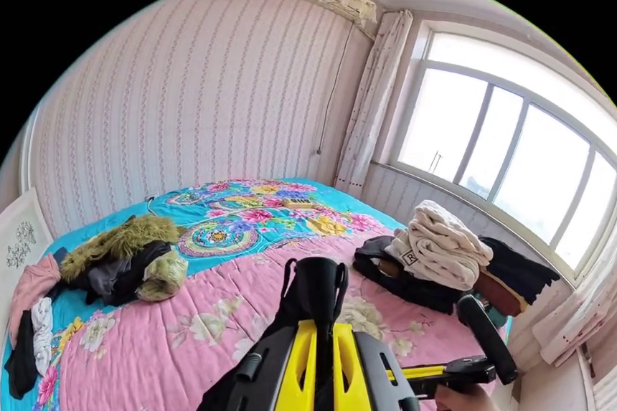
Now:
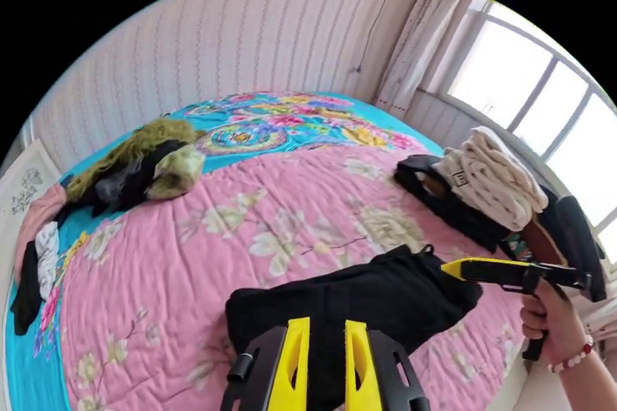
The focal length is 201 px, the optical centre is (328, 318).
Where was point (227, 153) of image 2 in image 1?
[206, 254]
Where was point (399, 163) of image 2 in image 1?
[357, 252]
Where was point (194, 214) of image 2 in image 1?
[181, 320]
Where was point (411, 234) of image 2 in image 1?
[371, 320]
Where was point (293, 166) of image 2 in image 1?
[265, 268]
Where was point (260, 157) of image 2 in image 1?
[235, 260]
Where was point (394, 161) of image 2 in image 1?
[352, 249]
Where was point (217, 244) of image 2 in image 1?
[205, 351]
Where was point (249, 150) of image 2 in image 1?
[226, 252]
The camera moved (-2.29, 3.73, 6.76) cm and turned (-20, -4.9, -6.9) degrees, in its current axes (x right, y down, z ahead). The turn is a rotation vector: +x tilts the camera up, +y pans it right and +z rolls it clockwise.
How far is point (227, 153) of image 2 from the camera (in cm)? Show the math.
Same point in image 1: (206, 254)
Lens distortion: too large to triangulate
Depth ≈ 41.6 cm
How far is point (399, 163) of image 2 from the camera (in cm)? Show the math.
Same point in image 1: (357, 252)
Lens distortion: too large to triangulate
Depth ≈ 46.5 cm
